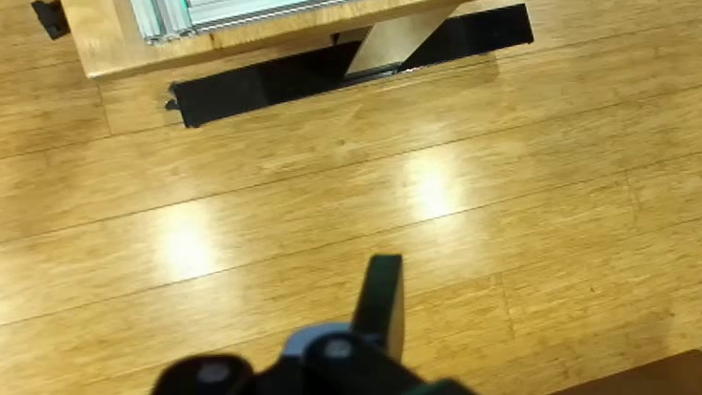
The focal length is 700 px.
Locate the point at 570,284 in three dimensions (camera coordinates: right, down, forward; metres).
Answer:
(0.468, 0.187, 1.444)

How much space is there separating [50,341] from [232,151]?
47.1cm

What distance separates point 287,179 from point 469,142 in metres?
0.371

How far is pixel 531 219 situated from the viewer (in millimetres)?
1430

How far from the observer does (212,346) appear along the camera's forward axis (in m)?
1.382

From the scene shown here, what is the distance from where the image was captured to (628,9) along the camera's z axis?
1.438 m

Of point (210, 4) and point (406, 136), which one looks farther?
point (406, 136)

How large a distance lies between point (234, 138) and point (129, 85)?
20.8 centimetres

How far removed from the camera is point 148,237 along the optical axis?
1.373 m

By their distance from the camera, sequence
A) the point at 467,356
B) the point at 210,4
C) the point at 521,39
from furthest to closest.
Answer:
the point at 467,356, the point at 521,39, the point at 210,4

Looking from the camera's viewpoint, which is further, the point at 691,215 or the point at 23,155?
the point at 691,215

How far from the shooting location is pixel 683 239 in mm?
1470

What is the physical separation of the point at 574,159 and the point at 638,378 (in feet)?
1.602

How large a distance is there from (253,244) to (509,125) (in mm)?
565

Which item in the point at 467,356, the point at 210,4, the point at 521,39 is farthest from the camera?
the point at 467,356

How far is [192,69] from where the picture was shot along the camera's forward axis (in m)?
1.331

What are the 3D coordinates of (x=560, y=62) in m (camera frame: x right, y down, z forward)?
(0.440, -0.285, 1.427)

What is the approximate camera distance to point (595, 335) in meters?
1.454

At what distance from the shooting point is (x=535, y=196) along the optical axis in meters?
1.430

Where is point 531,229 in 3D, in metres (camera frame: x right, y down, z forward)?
(0.378, 0.067, 1.431)

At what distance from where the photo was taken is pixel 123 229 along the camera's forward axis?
1.369m

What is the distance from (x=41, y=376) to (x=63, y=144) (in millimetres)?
421
